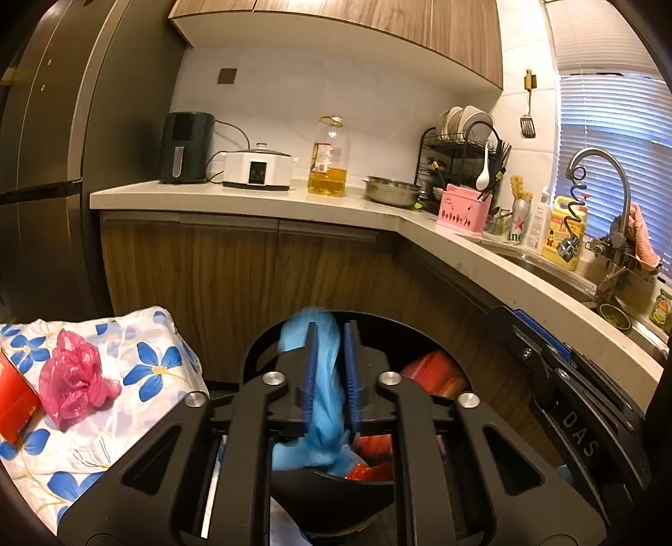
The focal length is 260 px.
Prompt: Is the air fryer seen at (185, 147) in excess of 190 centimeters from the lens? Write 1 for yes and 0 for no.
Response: 0

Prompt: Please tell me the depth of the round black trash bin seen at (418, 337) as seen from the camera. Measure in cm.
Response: The camera is 29.4 centimeters from the round black trash bin seen at (418, 337).

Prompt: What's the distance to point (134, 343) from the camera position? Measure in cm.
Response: The depth is 27.3 centimeters.

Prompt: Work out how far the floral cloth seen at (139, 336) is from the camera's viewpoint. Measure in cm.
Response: 28.8 centimeters or so.

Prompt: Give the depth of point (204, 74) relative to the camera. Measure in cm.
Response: Point (204, 74) sits about 87.0 centimeters away.

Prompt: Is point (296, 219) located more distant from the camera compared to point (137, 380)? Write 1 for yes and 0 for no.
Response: 1

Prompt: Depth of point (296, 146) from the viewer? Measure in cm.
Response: Somewhere near 110.5 centimeters.

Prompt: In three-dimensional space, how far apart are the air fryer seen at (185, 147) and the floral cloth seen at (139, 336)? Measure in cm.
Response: About 80.7 centimeters.

